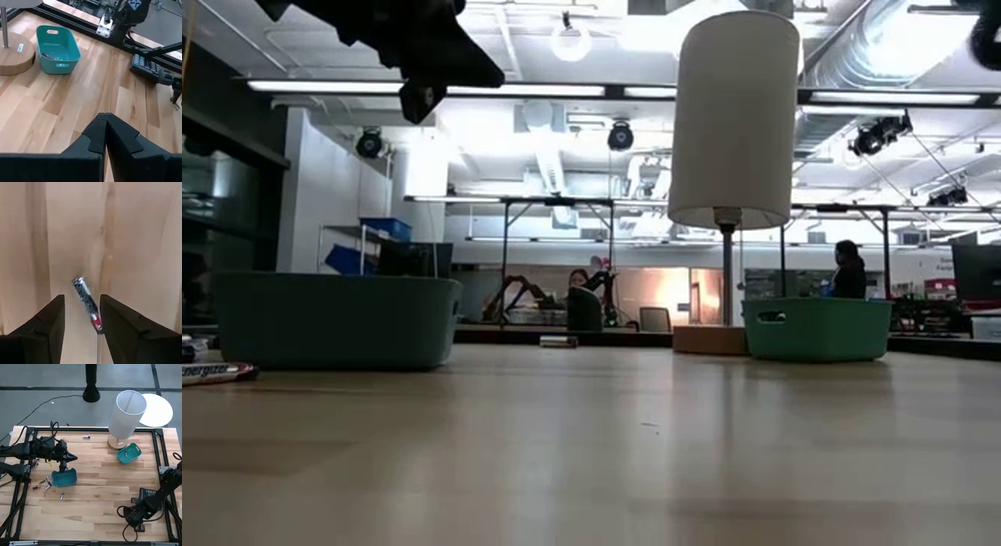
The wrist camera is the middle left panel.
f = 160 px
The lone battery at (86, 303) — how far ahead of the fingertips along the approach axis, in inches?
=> 0.2in.
